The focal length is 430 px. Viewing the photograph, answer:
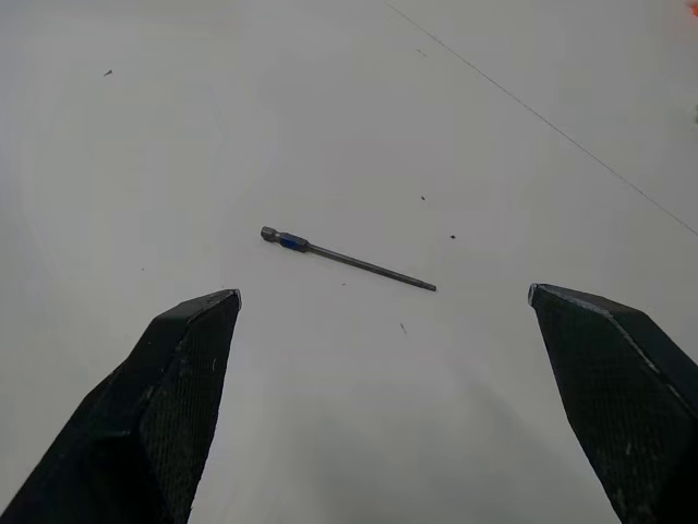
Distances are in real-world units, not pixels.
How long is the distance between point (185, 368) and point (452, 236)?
0.674 ft

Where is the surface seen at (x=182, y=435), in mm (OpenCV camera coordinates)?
(-26, 28, 69)

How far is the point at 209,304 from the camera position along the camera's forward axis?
0.09 meters

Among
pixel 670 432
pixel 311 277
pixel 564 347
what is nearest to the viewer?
pixel 670 432

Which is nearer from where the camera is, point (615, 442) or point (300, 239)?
point (615, 442)

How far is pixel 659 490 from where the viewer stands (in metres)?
0.06

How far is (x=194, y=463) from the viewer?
74mm

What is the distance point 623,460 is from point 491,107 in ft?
1.07

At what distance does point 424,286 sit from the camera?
22.9 cm

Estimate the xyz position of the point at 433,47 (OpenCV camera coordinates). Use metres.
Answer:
(0.077, -0.187, 0.373)

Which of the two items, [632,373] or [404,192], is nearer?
[632,373]

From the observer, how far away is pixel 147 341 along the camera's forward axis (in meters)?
0.07

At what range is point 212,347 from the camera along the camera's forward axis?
83 millimetres

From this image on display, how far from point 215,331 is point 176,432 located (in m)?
0.02

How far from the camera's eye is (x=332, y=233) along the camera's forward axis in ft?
0.79

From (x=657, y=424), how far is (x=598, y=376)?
0.01 m

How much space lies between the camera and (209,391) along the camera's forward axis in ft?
0.27

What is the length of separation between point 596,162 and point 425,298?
0.20 metres

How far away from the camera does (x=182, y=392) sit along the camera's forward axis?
6.9cm

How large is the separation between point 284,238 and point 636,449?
0.18 metres

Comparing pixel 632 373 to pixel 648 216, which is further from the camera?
pixel 648 216

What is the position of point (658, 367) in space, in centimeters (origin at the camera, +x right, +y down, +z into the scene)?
(4.6, 1.5, 6.3)

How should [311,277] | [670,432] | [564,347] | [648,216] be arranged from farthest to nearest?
[648,216], [311,277], [564,347], [670,432]
